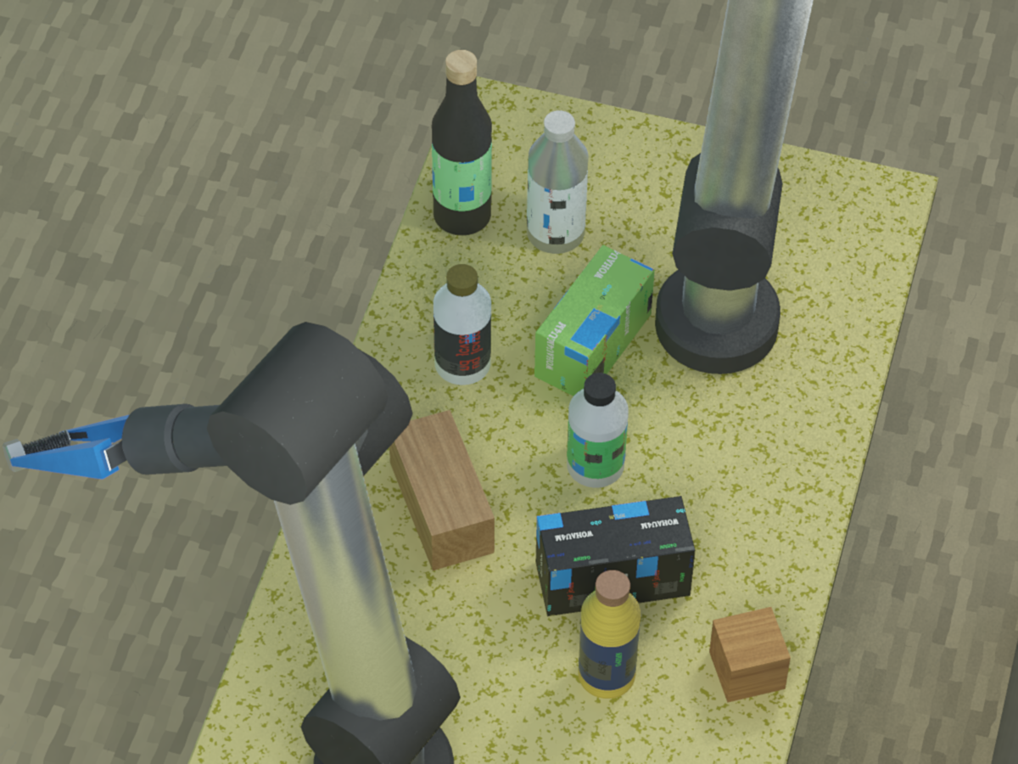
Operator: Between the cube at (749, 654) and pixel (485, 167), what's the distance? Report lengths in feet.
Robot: 2
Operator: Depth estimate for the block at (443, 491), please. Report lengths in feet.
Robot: 9
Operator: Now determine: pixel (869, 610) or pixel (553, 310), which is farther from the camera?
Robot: pixel (869, 610)
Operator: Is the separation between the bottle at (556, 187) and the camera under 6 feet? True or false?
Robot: false
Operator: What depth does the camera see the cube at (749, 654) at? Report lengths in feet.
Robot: 9
